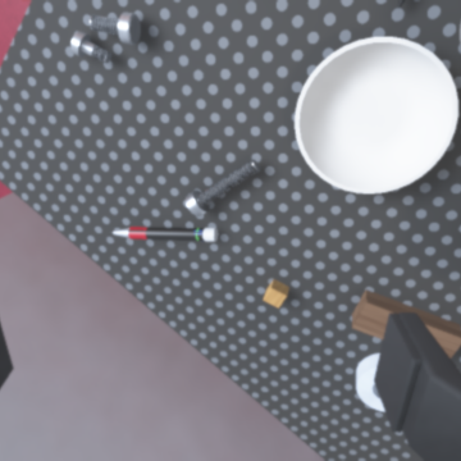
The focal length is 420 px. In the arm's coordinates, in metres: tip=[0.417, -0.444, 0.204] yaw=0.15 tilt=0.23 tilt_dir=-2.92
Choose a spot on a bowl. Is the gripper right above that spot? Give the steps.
Bowl: pixel (377, 114)
Spot straight below the gripper: (301, 118)
Offset right in the image ≈ 0.056 m
Offset up in the image ≈ 0.003 m
Image right, in the arm's axes = (cos(yaw), sin(yaw)) = (cos(0.15), sin(0.15)) = (0.989, 0.149)
Image up, in the arm's axes = (-sin(yaw), cos(yaw)) = (-0.149, 0.989)
Move = offset right × image right + offset up × image up = 0.056 × (0.989, 0.149) + 0.003 × (-0.149, 0.989) = (0.055, 0.011) m
Target = tip + move = (0.417, -0.444) + (0.055, 0.011) = (0.472, -0.433) m
Distance to move = √(0.055² + 0.011²) = 0.056 m
Lined up (within 0.02 m)? 0.056 ≥ 0.02, so no
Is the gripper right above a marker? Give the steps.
Marker: pixel (168, 233)
Spot straight below the gripper: (301, 118)
Offset right in the image ≈ -0.120 m
Offset up in the image ≈ -0.123 m
Image right, in the arm's axes = (cos(yaw), sin(yaw)) = (cos(0.15), sin(0.15)) = (0.989, 0.149)
Image up, in the arm's axes = (-sin(yaw), cos(yaw)) = (-0.149, 0.989)
Move = offset right × image right + offset up × image up = -0.120 × (0.989, 0.149) + (-0.123) × (-0.149, 0.989) = (-0.100, -0.140) m
Target = tip + move = (0.417, -0.444) + (-0.100, -0.140) = (0.317, -0.584) m
Distance to move = √((-0.100)² + (-0.140)²) = 0.172 m
Lined up (within 0.02 m)? 0.172 ≥ 0.02, so no
